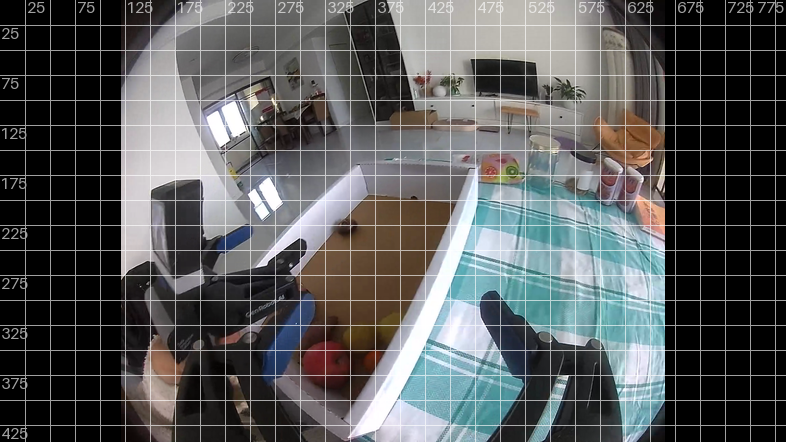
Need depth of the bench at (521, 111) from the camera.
1.79 m
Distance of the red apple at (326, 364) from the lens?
0.22 m
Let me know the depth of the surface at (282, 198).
2.13 m
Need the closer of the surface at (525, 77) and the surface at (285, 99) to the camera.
the surface at (525, 77)
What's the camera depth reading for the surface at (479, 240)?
0.39 m
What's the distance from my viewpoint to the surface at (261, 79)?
3.23 m
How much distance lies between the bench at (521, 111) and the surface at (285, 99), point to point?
4.94 m
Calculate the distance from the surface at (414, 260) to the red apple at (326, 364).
0.23 m
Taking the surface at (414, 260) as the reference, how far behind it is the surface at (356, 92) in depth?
3.42 m
